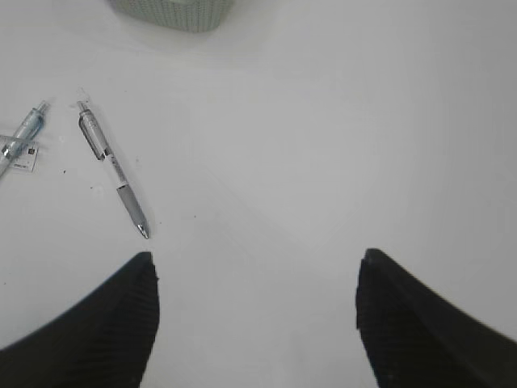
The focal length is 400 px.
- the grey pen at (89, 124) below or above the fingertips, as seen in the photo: above
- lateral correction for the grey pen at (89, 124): left
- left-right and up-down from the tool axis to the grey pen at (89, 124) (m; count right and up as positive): -0.16, -0.04
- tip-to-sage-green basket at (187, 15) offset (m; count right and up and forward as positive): -0.06, 0.06, 0.31
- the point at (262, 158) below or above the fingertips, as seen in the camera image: above
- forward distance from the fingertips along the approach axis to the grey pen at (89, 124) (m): 0.28
